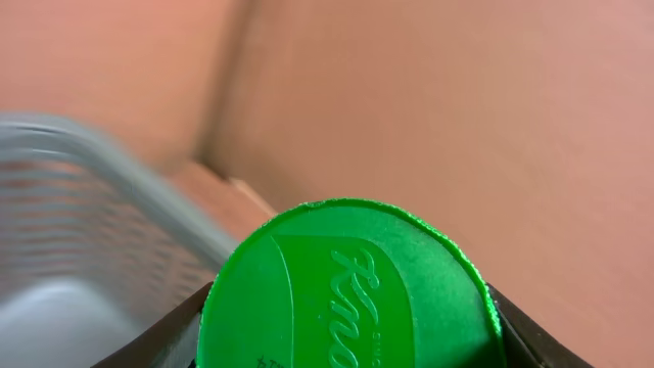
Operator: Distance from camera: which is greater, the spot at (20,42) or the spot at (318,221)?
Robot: spot at (20,42)
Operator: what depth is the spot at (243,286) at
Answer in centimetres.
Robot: 7.1
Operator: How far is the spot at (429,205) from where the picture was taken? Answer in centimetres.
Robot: 52.4
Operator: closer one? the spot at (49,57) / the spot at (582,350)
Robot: spot at (49,57)
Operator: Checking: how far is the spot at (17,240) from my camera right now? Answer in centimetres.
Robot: 35.6
